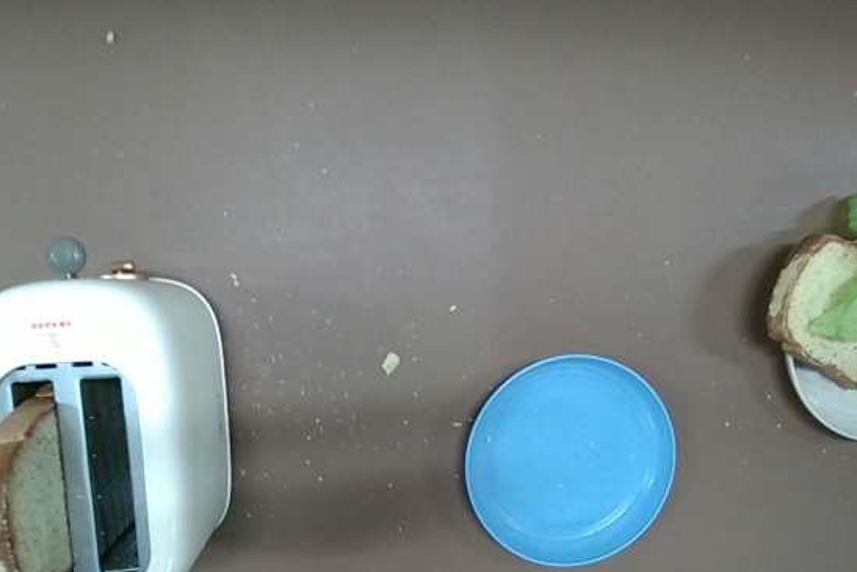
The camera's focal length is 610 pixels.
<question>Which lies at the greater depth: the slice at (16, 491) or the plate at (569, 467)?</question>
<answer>the plate</answer>
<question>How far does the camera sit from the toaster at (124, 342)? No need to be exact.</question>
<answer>374 mm</answer>
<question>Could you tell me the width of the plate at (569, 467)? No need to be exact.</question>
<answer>195 mm</answer>
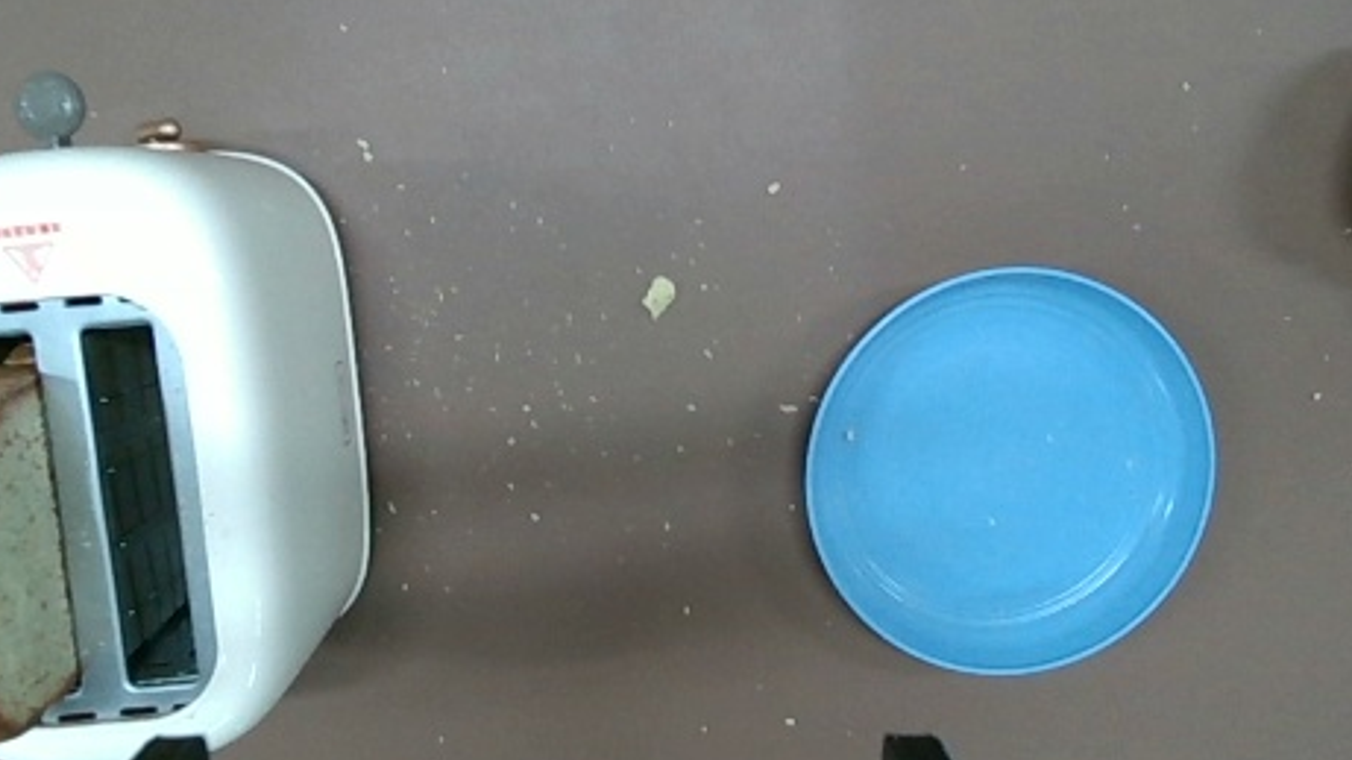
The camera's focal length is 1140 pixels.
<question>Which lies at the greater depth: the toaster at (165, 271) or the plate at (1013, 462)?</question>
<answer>the plate</answer>
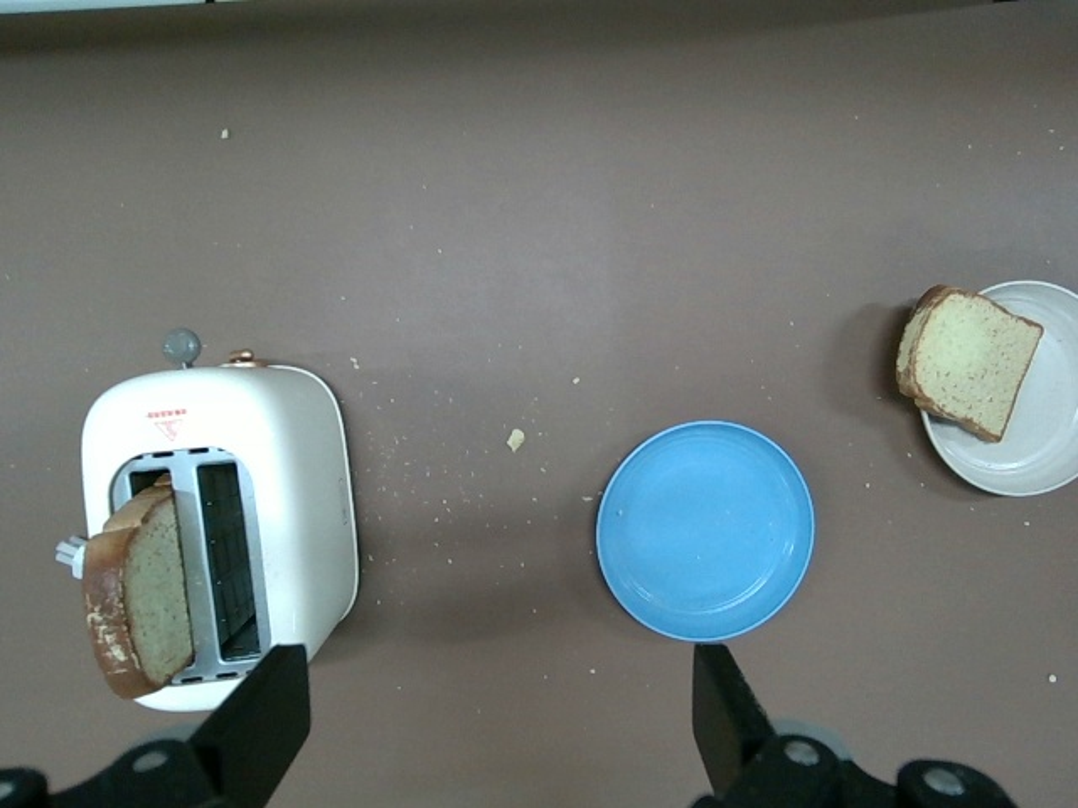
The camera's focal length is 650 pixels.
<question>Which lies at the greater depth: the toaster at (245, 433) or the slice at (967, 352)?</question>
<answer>the slice</answer>
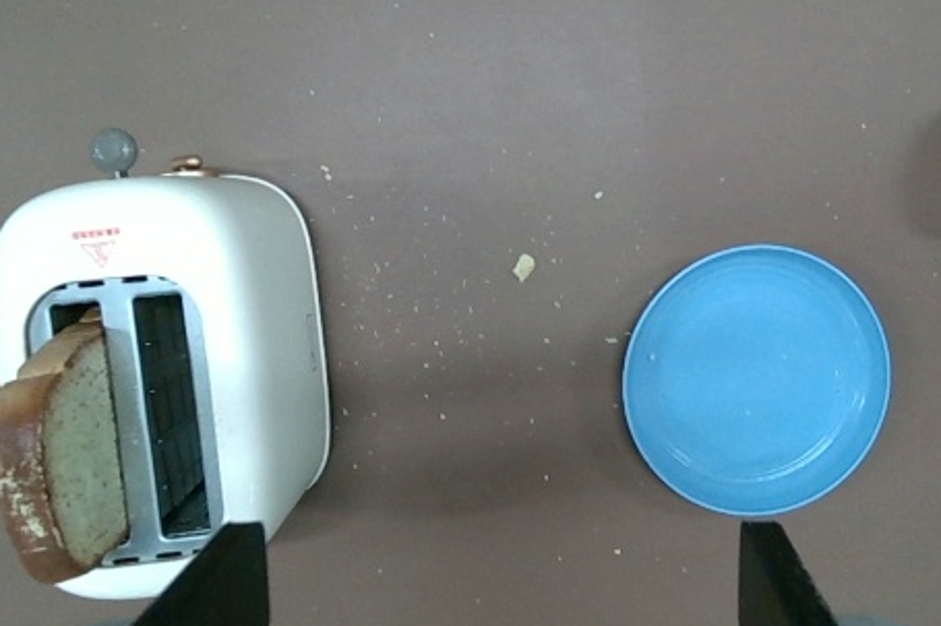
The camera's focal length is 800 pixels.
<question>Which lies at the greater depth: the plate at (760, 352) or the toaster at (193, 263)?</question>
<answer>the plate</answer>
